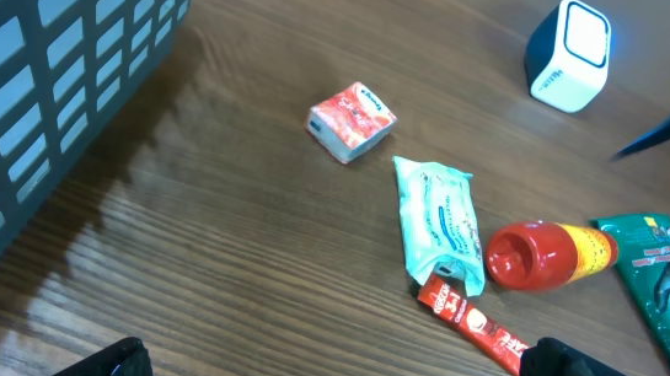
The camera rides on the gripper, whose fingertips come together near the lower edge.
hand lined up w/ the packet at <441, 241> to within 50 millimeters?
no
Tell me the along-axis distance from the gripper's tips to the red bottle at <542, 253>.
~20.3 centimeters
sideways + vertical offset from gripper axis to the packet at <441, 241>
right: 7.8 centimeters, then down: 8.2 centimeters
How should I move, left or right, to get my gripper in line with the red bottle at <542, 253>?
right
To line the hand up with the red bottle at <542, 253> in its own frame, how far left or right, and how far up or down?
right: 16.1 centimeters, then down: 9.4 centimeters
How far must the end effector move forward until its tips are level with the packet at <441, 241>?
~20.2 centimeters
